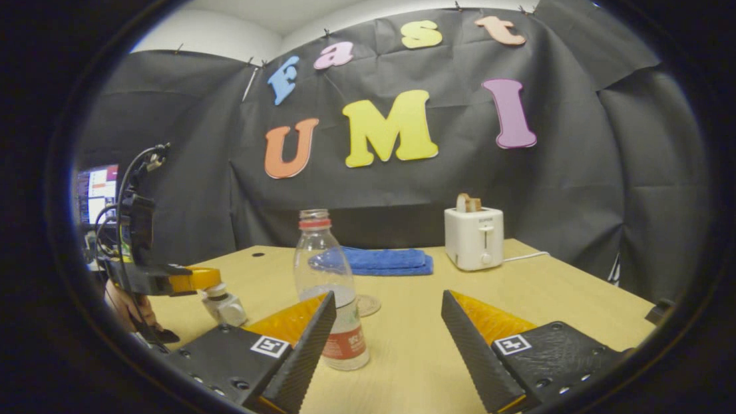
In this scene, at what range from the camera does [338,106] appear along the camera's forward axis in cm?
87.0

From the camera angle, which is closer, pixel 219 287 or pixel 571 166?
pixel 219 287

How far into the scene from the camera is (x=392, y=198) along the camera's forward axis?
77.5 cm

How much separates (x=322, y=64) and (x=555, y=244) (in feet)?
4.913

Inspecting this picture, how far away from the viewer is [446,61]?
2.202 feet

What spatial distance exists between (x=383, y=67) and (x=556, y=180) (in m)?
0.916

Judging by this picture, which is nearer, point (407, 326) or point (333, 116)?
point (407, 326)

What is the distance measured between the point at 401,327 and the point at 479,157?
64.2 cm

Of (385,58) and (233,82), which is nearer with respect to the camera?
(385,58)

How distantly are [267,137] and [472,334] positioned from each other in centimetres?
125.2

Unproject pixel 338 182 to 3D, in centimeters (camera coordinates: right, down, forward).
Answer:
(-12.2, -11.4, 85.8)

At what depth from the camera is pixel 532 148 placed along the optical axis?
1.829 ft

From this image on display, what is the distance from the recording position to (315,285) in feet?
0.599

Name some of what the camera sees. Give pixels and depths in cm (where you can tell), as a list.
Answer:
- white teapot (226, 307): 27.1 cm
- bottle (325, 288)

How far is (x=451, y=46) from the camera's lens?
65.3 centimetres

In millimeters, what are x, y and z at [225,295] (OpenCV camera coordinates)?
(-262, 181, 289)

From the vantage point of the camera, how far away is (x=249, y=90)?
1.179 meters

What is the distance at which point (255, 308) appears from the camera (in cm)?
35.3
